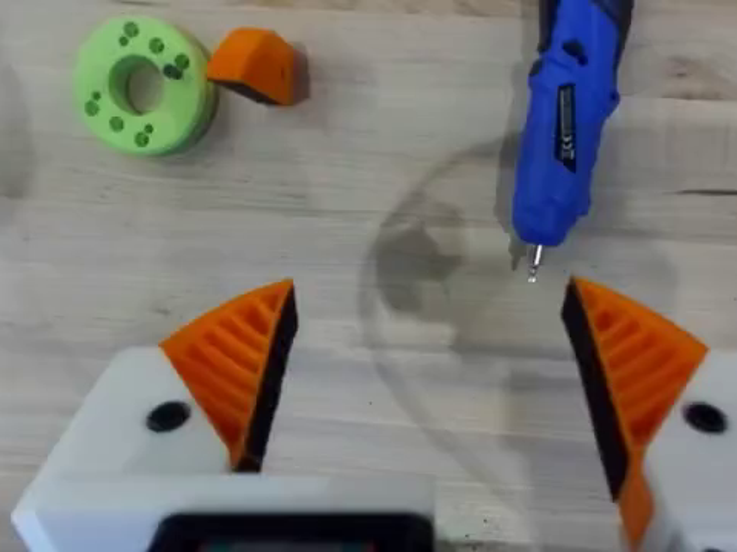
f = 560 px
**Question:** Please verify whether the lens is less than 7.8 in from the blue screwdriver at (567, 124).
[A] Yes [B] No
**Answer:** B

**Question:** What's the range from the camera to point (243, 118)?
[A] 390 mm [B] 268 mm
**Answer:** A

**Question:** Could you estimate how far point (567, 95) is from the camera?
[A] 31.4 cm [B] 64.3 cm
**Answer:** A

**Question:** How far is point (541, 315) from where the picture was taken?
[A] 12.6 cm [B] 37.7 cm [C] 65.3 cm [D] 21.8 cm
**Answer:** B

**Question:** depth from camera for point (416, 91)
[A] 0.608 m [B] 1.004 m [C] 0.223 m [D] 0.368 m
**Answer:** D

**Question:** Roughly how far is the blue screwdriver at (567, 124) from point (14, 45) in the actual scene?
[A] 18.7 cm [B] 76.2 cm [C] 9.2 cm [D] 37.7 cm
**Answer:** D

